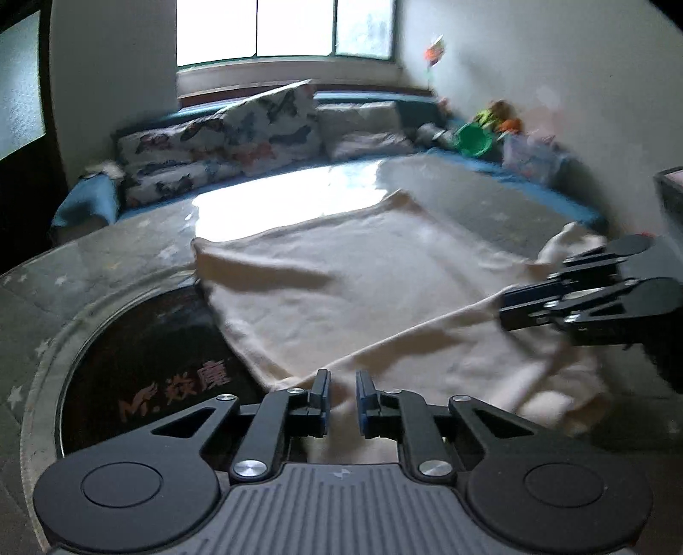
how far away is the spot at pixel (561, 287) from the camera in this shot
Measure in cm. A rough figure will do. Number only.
22
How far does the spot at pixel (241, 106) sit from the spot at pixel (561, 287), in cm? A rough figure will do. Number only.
171
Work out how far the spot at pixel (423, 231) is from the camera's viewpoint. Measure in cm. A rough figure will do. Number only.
37
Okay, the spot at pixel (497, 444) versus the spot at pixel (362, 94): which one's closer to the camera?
spot at pixel (497, 444)
